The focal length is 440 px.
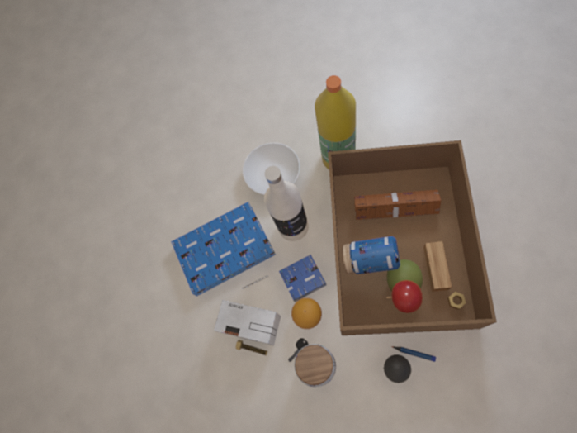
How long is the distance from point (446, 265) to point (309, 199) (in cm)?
36.0

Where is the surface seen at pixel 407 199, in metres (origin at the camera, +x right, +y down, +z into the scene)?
(0.277, -0.039, 1.011)

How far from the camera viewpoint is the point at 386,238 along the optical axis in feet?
2.996

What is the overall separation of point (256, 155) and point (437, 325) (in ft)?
1.969

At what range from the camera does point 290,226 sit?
3.170 feet

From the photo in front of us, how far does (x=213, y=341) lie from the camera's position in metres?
1.013

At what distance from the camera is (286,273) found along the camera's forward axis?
3.338 ft

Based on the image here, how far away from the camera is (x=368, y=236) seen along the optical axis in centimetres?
104.5

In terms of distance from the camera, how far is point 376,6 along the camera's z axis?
1.290 meters

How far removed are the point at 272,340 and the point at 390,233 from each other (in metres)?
0.371

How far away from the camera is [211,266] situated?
1.043 meters

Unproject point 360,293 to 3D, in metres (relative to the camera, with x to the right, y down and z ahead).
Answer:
(0.165, 0.177, 1.001)

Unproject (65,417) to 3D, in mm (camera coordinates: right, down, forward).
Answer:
(-500, 451, 1001)

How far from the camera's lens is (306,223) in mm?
1036

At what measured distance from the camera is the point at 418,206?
1010 mm

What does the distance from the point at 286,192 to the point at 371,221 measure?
0.290 metres

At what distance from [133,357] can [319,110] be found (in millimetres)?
701

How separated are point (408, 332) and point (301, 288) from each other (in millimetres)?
253
